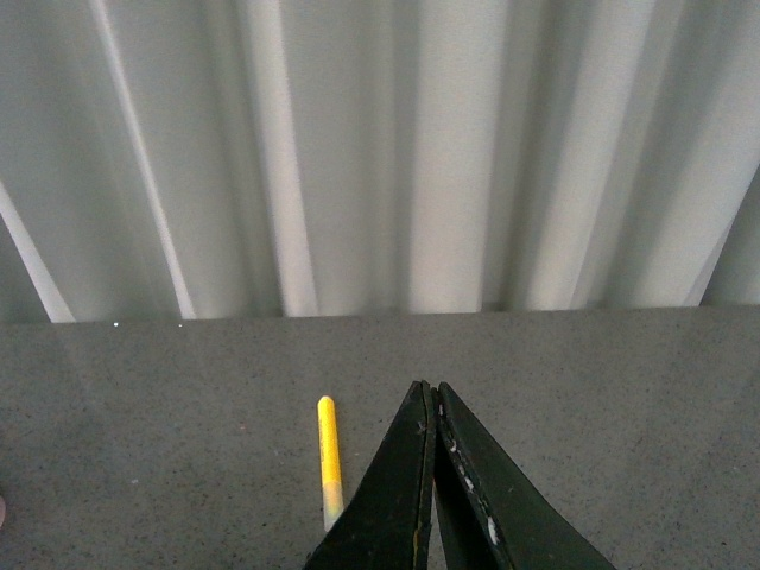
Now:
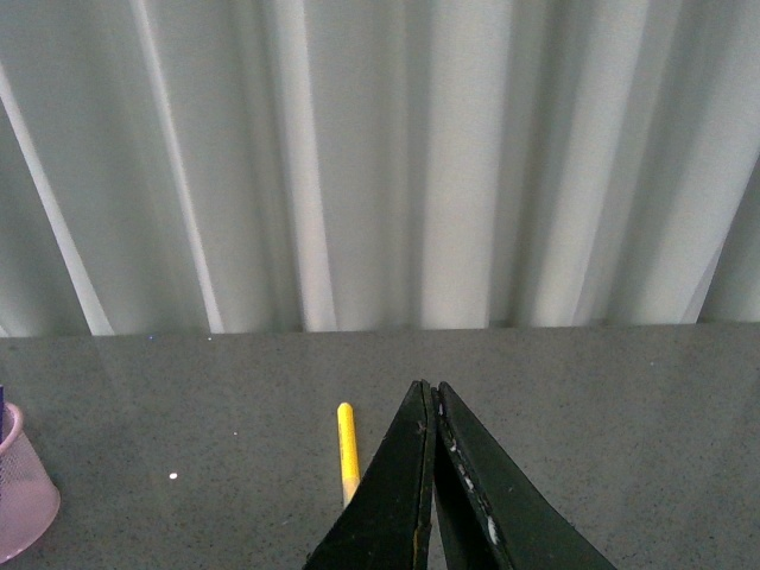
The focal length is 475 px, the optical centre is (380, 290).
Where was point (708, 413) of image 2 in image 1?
[714, 404]
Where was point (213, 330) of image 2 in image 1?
[184, 316]
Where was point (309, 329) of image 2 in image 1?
[288, 314]
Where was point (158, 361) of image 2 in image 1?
[123, 351]
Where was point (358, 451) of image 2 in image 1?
[339, 451]
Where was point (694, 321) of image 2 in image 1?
[696, 303]
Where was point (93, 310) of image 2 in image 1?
[50, 295]
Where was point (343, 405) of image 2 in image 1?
[324, 398]
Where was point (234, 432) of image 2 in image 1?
[204, 430]
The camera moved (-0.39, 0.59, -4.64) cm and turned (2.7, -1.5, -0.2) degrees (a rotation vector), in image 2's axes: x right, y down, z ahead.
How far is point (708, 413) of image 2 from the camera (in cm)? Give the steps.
In image 1: (714, 404)
Lens distortion: small
Without the rotation = (714, 404) rotated by (-2.7, 1.5, 0.2) degrees = (737, 432)
Shift in x = 737 - 708 = 29 px
Pixels from centre = 737 - 380 = 357 px
Depth = (focal length * move right - pixels from centre * move ahead) / shift = (475 * (-0.39) - 357 * (-4.64)) / 29 = (-185.25 - (-1656.48)) / 29 = 1471.23 / 29 = 50.7 cm
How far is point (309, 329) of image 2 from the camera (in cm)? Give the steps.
In image 1: (288, 314)
Lens distortion: small
Without the rotation = (288, 314) rotated by (-2.7, 1.5, 0.2) degrees = (300, 336)
Shift in x = 300 - 309 = -9 px, too small to triangulate
Estimated depth ≈ 66.3 cm
